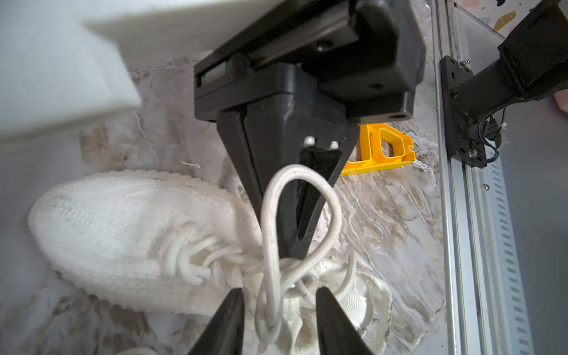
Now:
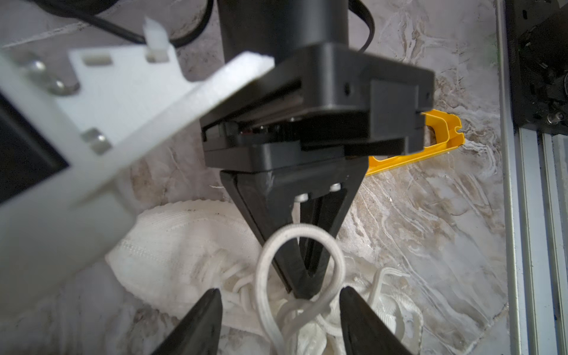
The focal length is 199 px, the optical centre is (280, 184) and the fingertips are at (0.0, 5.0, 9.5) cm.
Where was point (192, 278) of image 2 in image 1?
[150, 254]
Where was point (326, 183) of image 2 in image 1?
[329, 136]
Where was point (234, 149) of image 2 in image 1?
[247, 78]
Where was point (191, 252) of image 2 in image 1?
[152, 225]
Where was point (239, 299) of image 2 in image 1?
[210, 273]
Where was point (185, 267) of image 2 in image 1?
[141, 241]
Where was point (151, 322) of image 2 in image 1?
[79, 314]
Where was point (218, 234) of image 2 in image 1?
[188, 206]
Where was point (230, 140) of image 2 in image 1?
[241, 71]
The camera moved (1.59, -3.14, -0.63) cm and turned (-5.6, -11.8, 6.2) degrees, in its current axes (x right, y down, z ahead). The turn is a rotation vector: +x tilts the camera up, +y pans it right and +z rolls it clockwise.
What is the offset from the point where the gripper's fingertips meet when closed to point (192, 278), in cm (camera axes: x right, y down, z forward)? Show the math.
Match in image 1: (150, 254)
Lens distortion: small
With the camera's turn undone = (150, 254) rotated by (5.6, 11.8, -6.2) degrees = (211, 237)
Disparity in y = 237 - 278 = -41 px
Pixels from centre = 237 - 184 = 53 px
Depth = (focal length * move down - pixels from centre * move ahead) / disparity = (199 * (-3.14) - 53 * (-0.63)) / (-41) = (-624.86 - (-33.39)) / (-41) = -591.47 / (-41) = 14.4 cm
Right of the camera: about -6.3 cm
Down from the camera: about 6.4 cm
Offset = (right, down, depth) - fingertips = (-6.3, 6.4, 14.4) - (0.0, 5.0, 9.5) = (-6.3, 1.4, 4.9) cm
Would the fingertips close on that exact spot? no
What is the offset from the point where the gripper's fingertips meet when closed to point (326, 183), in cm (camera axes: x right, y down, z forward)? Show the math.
Match in image 1: (329, 136)
Lens distortion: small
With the camera's turn undone = (329, 136) rotated by (5.6, 11.8, -6.2) degrees = (370, 102)
Disparity in y = 102 - 183 = -81 px
Pixels from centre = 102 - 184 = -82 px
Depth = (focal length * move down - pixels from centre * move ahead) / disparity = (199 * (-3.14) - (-82) * (-0.63)) / (-81) = (-624.86 - 51.66) / (-81) = -676.52 / (-81) = 8.4 cm
Right of the camera = (x - centre x) * depth / focal length = (326 - 280) * 8.4 / 199 = 1.9 cm
Down from the camera = (y - centre y) * depth / focal length = (183 - 184) * 8.4 / 199 = 0.0 cm
Offset = (right, down, depth) - fingertips = (1.9, 0.0, 8.4) - (0.0, 5.0, 9.5) = (1.9, -5.0, -1.1) cm
Would the fingertips close on that exact spot? no
